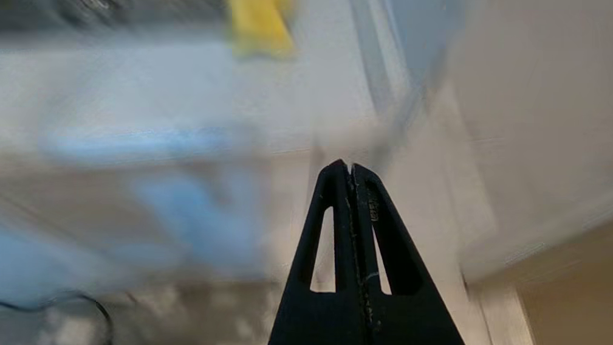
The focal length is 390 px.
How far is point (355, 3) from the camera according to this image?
388mm

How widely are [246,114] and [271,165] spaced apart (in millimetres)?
65

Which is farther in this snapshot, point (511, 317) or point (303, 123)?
point (511, 317)

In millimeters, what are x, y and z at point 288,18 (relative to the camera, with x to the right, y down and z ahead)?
(-16, -141, 366)

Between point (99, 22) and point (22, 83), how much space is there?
0.085 meters

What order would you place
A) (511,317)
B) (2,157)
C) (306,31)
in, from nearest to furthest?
(2,157), (306,31), (511,317)

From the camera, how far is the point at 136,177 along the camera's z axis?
1.192 feet

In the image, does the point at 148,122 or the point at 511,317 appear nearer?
the point at 148,122

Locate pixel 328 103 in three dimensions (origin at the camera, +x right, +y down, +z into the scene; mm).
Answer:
(20, -58, 333)

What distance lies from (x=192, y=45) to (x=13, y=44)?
0.158 metres

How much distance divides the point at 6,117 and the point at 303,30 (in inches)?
10.31

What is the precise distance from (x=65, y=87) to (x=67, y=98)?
0.012m

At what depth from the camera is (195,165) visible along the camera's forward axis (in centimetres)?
35.4

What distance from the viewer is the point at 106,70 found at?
340 mm

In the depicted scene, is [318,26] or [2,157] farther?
[318,26]

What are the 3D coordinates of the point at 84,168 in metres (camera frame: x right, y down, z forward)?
(-0.189, -0.003, 0.335)

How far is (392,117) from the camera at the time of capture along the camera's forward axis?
1.014 feet

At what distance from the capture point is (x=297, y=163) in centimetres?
36.4

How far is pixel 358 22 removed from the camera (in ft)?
1.244

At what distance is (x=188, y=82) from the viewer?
0.336 meters

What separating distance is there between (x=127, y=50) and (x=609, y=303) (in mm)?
862

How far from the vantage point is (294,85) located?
341 millimetres

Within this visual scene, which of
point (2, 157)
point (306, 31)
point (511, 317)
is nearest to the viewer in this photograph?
point (2, 157)
